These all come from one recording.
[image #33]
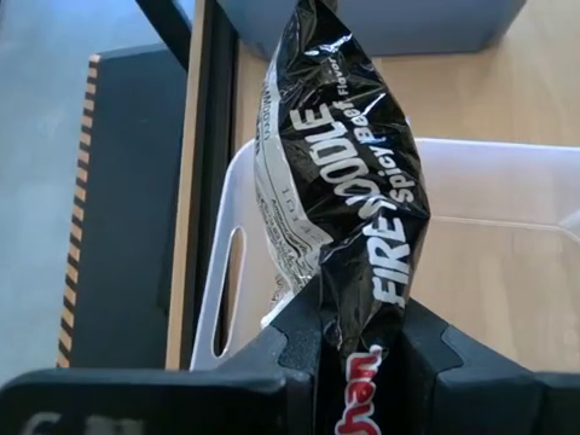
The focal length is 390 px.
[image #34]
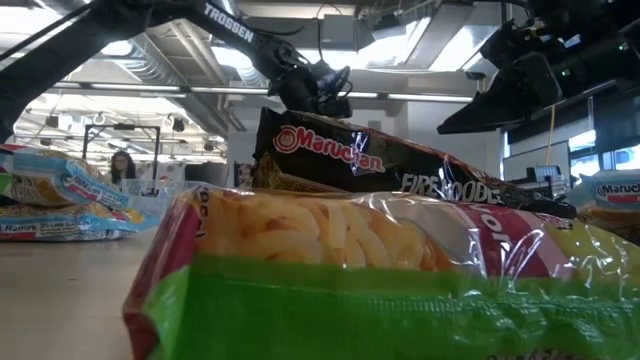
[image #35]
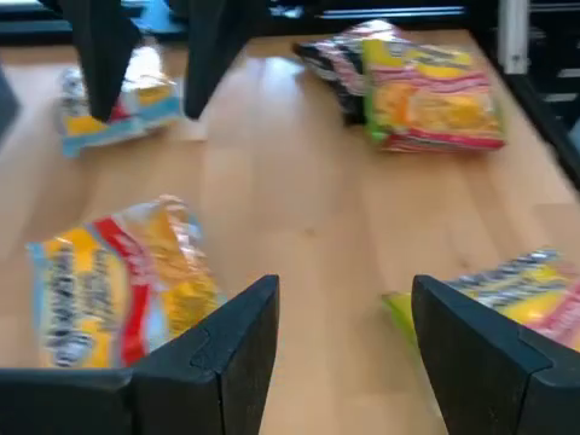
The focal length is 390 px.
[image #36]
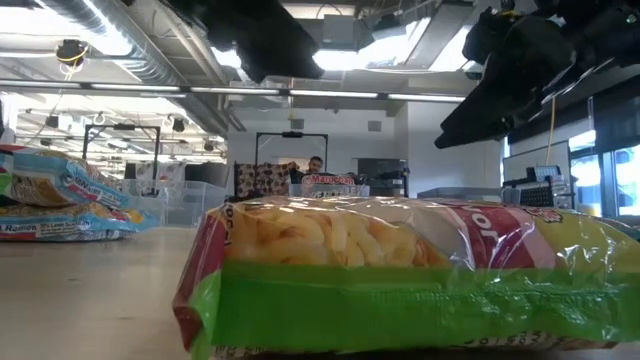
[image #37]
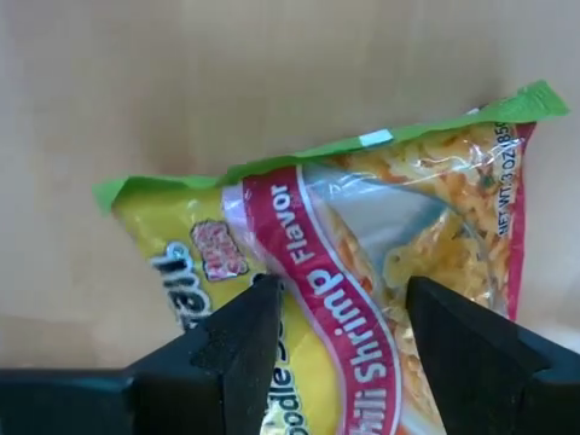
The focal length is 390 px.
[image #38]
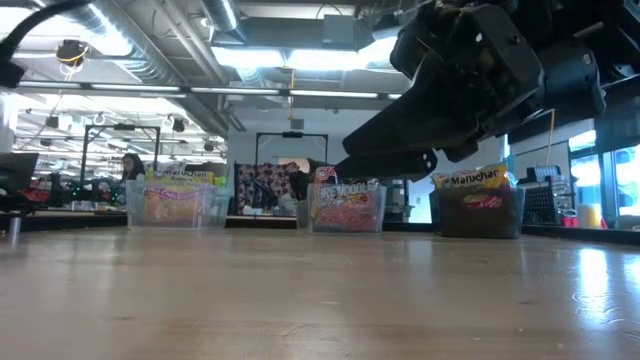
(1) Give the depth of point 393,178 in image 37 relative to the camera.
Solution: Roughly 9.6 cm from the viewpoint.
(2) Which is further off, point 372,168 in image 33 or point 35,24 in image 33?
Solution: Point 35,24 in image 33, I'd say.
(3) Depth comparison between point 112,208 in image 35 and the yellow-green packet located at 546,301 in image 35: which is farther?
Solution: It's point 112,208 in image 35.
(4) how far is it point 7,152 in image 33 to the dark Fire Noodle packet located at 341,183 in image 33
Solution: The distance is about 165.4 cm.
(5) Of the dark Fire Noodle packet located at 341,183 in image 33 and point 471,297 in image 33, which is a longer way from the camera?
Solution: My answer is point 471,297 in image 33.
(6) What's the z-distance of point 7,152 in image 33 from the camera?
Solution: About 139.4 cm from the camera.
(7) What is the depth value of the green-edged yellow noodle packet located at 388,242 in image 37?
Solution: It's about 10.0 cm away.
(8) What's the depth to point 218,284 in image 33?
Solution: That's 22.9 cm.
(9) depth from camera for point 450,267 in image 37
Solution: About 10.3 cm from the camera.
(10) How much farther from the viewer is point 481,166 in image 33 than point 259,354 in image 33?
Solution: Point 481,166 in image 33 sits 17.0 cm further back.
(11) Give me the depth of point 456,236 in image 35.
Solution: Somewhere near 31.0 cm.
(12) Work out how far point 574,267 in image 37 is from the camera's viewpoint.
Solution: Somewhere near 13.6 cm.
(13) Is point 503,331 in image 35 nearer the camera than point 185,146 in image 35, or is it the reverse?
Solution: Closer: point 503,331 in image 35
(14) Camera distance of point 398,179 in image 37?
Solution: Estimated at 9.6 cm.
